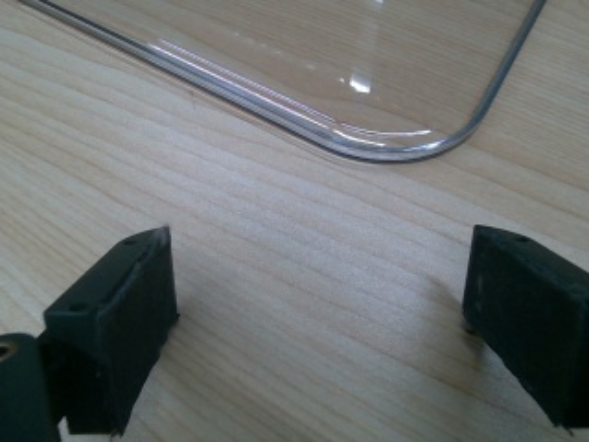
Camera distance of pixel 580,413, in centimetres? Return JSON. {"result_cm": 6.3}
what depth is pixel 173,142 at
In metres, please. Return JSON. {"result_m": 0.129}
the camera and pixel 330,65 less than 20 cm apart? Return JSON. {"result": true}
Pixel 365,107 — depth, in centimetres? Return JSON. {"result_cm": 14.0}
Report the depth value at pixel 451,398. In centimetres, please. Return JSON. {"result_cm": 9.7}
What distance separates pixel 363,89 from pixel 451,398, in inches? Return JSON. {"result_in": 4.1}
